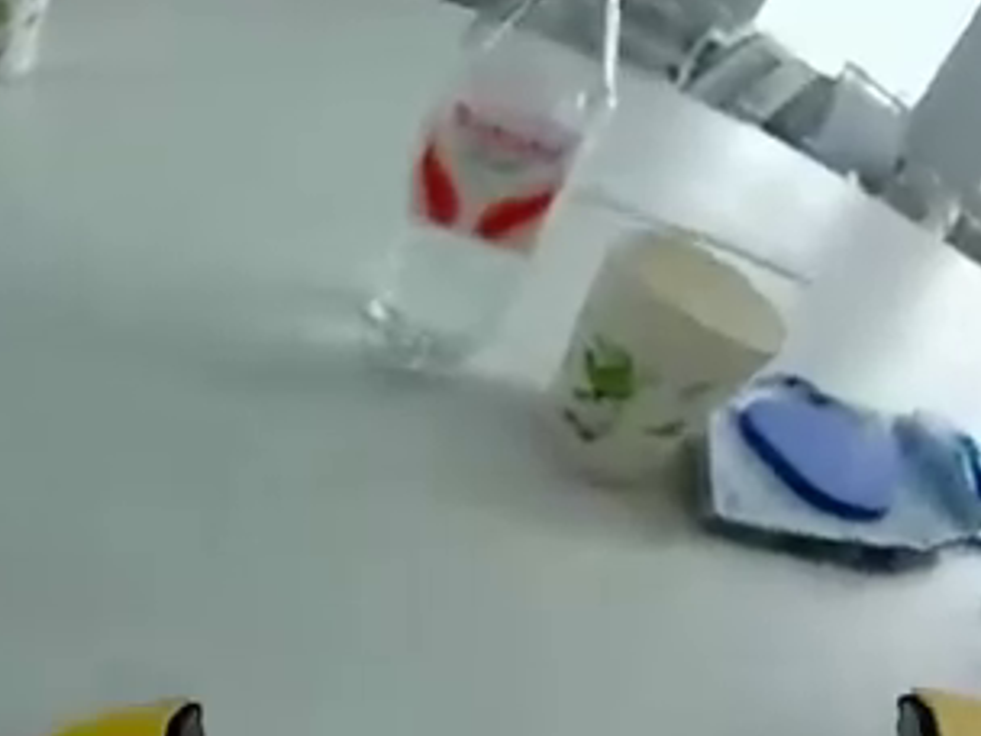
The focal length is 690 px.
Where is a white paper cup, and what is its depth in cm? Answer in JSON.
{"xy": [676, 330], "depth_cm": 21.4}
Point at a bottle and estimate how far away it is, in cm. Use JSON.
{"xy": [505, 137], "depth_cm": 19.9}
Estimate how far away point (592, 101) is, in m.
0.202
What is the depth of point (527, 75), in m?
0.190
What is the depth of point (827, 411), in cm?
36.8
